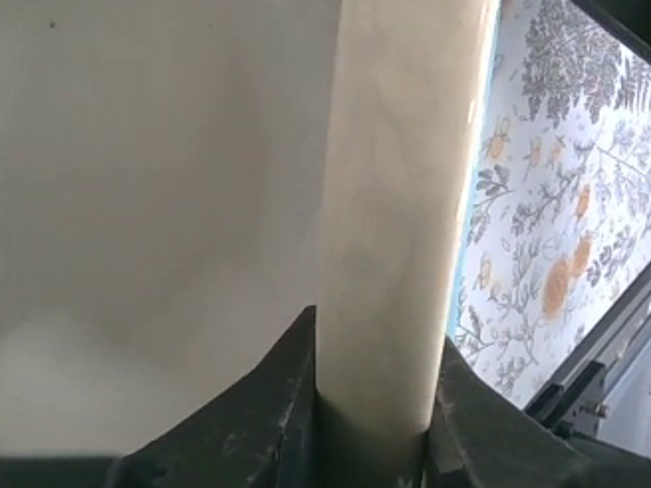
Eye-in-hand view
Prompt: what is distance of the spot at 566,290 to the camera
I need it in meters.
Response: Around 0.475 meters.

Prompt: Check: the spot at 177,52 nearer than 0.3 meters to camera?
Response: Yes.

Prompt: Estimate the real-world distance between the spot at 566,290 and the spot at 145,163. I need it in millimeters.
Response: Around 346 millimeters.

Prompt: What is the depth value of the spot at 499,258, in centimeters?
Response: Around 38.0 centimeters.

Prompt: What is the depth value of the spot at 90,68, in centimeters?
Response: Around 17.4 centimeters.

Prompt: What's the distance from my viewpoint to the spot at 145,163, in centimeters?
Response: Around 19.2 centimeters.

